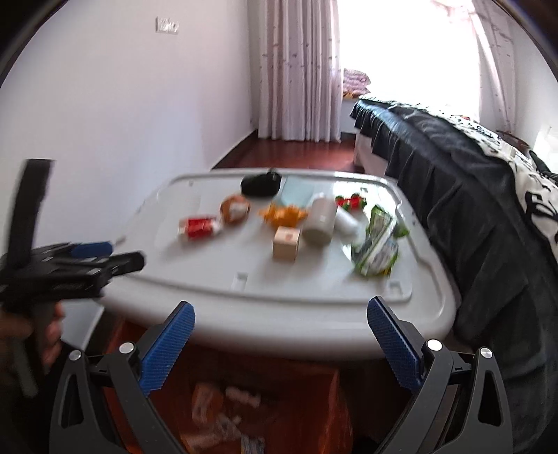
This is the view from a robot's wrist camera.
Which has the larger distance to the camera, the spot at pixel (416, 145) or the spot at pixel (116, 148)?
The spot at pixel (116, 148).
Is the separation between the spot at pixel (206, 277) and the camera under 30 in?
Yes.
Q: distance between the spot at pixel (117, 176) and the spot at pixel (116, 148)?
3.9 in.
